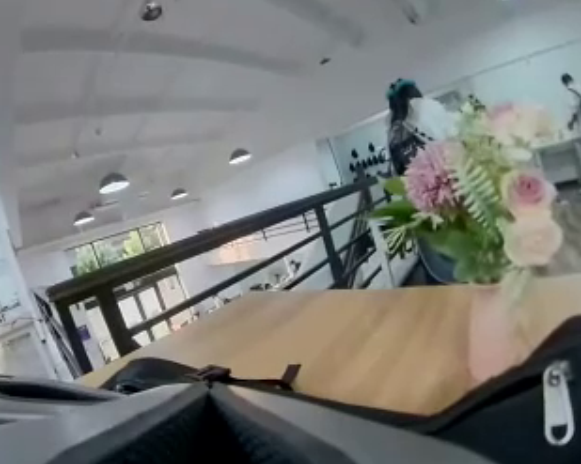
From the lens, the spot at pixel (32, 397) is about 0.3 feet away.
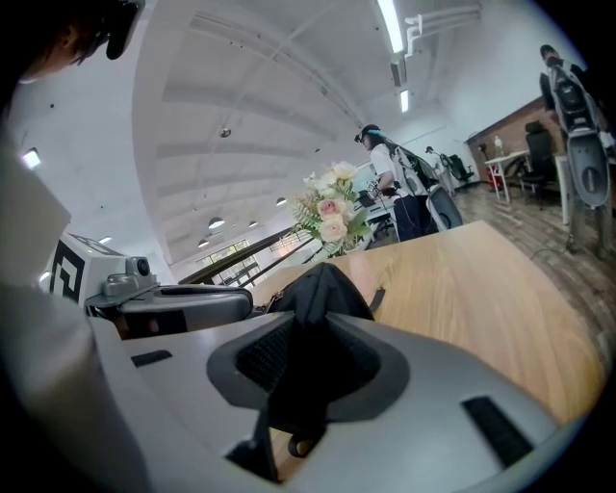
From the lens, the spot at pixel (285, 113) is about 9.0 feet away.
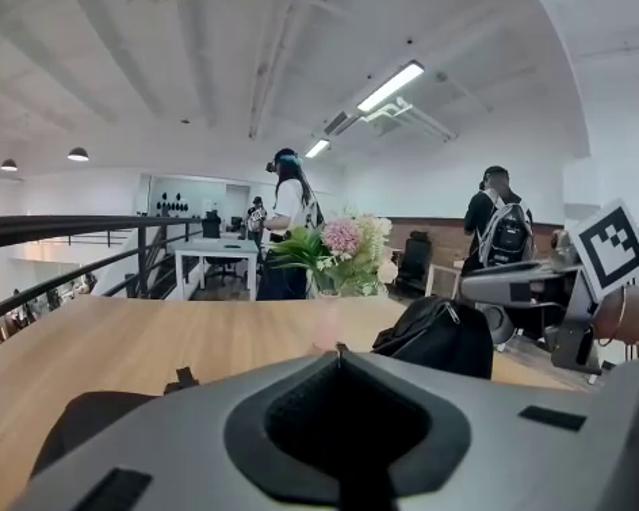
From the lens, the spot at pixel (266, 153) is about 17.4 feet away.
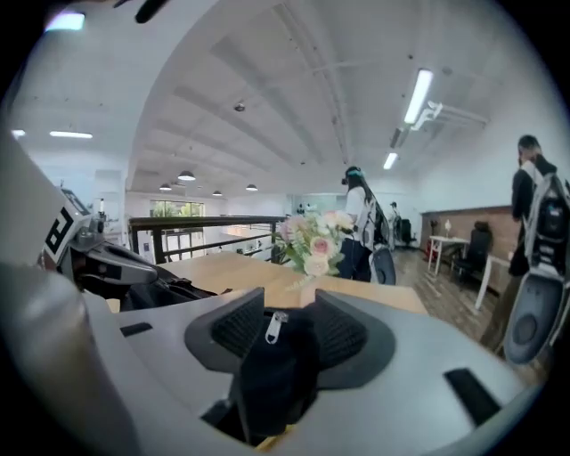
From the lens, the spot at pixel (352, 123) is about 9.1 feet away.
